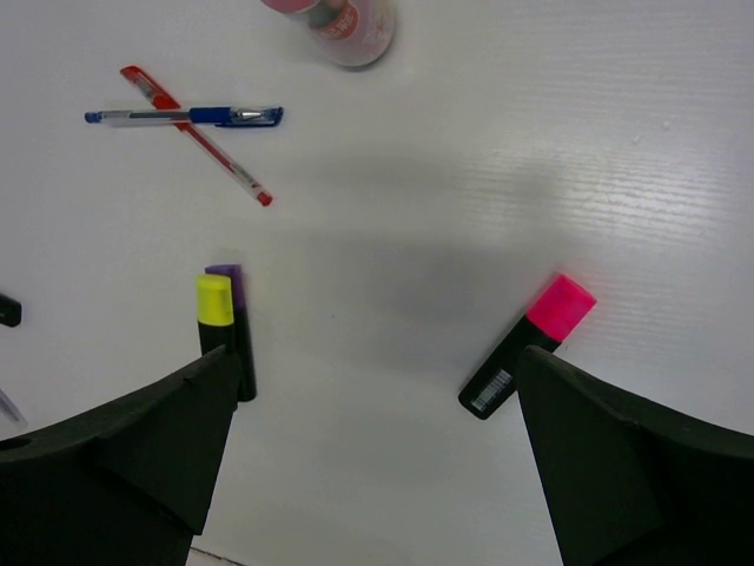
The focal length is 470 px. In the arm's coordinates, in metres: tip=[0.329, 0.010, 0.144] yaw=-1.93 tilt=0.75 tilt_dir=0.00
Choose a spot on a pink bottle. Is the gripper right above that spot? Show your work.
Pink bottle: pixel (355, 30)
Spot straight below the gripper: (457, 283)
Error right in the picture ≈ -0.047 m
Error up in the picture ≈ 0.138 m
Picture right, in the arm's axes = (cos(yaw), sin(yaw)) = (cos(-1.93), sin(-1.93)) = (-0.352, -0.936)
Picture up, in the arm's axes = (-sin(yaw), cos(yaw)) = (0.936, -0.352)
Move = error right · picture right + error up · picture up = -0.047 · (-0.352, -0.936) + 0.138 · (0.936, -0.352) = (0.146, -0.005) m
Target = tip + move = (0.329, 0.010) + (0.146, -0.005) = (0.475, 0.005) m
Distance to move = √(0.146² + (-0.005)²) = 0.146 m
Lined up (within 0.02 m)? 0.146 ≥ 0.02, so no
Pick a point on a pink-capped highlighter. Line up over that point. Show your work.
Pink-capped highlighter: pixel (563, 305)
Spot straight below the gripper: (457, 283)
Error right in the picture ≈ 0.064 m
Error up in the picture ≈ -0.009 m
Picture right, in the arm's axes = (cos(yaw), sin(yaw)) = (cos(-1.93), sin(-1.93)) = (-0.352, -0.936)
Picture up, in the arm's axes = (-sin(yaw), cos(yaw)) = (0.936, -0.352)
Move = error right · picture right + error up · picture up = 0.064 · (-0.352, -0.936) + (-0.009) · (0.936, -0.352) = (-0.031, -0.057) m
Target = tip + move = (0.329, 0.010) + (-0.031, -0.057) = (0.298, -0.047) m
Distance to move = √((-0.031)² + (-0.057)²) = 0.065 m
Already lined up (within 0.02 m)? 0.065 ≥ 0.02, so no
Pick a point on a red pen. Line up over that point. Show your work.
Red pen: pixel (132, 73)
Spot straight below the gripper: (457, 283)
Error right in the picture ≈ -0.236 m
Error up in the picture ≈ 0.146 m
Picture right, in the arm's axes = (cos(yaw), sin(yaw)) = (cos(-1.93), sin(-1.93)) = (-0.352, -0.936)
Picture up, in the arm's axes = (-sin(yaw), cos(yaw)) = (0.936, -0.352)
Move = error right · picture right + error up · picture up = -0.236 · (-0.352, -0.936) + 0.146 · (0.936, -0.352) = (0.220, 0.170) m
Target = tip + move = (0.329, 0.010) + (0.220, 0.170) = (0.549, 0.180) m
Distance to move = √(0.220² + 0.170²) = 0.278 m
Already lined up (within 0.02 m)? 0.278 ≥ 0.02, so no
